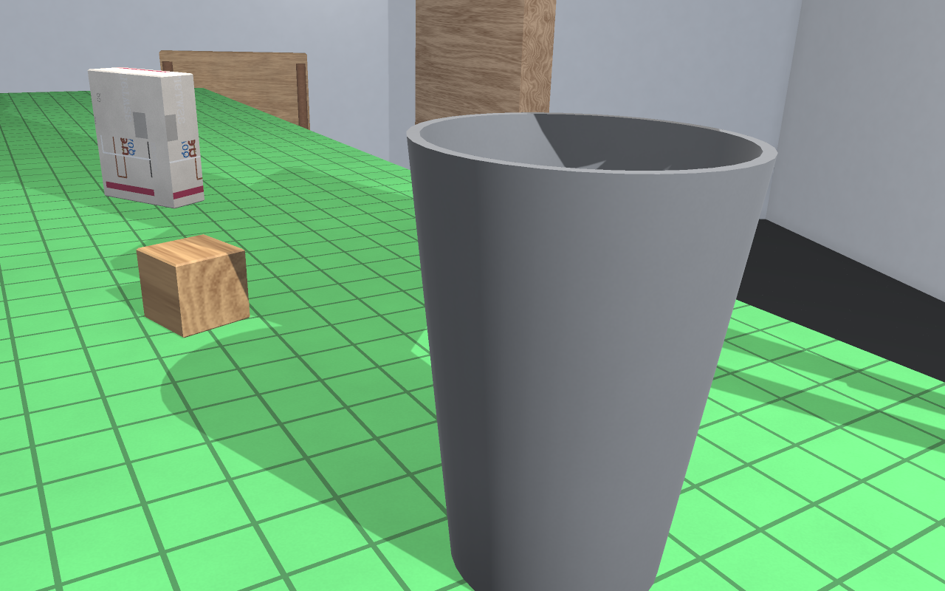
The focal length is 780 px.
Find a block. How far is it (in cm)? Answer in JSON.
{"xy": [193, 284], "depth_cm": 33.6}
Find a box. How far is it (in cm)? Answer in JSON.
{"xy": [148, 135], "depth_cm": 53.3}
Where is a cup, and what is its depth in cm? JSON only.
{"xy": [575, 329], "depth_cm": 15.4}
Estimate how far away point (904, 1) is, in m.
3.078
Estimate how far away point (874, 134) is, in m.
3.269
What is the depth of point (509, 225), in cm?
14.8
